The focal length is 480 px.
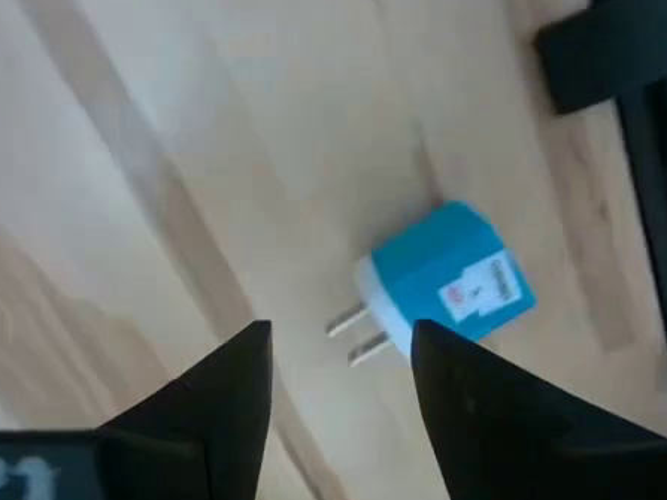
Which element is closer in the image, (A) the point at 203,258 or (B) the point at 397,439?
(A) the point at 203,258

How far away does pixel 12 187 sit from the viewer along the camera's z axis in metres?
0.15

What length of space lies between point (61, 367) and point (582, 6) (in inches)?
8.47

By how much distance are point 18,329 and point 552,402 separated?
17.9 centimetres

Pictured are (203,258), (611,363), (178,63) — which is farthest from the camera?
(611,363)

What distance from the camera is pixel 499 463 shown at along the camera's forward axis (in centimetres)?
7.0

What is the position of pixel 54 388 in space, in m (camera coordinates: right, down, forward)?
(-0.109, 0.054, 0.180)

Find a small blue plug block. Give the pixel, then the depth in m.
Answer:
[446, 290], 0.139 m

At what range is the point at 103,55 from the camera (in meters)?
0.14

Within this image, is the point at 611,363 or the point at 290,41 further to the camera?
the point at 611,363

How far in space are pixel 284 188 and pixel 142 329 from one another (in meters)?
0.07

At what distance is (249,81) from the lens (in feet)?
0.48

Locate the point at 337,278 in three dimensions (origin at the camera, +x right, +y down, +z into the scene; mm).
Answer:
(1, 10, 172)

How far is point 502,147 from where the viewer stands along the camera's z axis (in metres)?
0.16

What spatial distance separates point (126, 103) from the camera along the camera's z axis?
14.7 cm

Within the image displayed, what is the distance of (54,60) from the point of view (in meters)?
0.14

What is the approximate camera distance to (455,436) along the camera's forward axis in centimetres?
8.3

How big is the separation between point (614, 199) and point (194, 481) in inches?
6.58
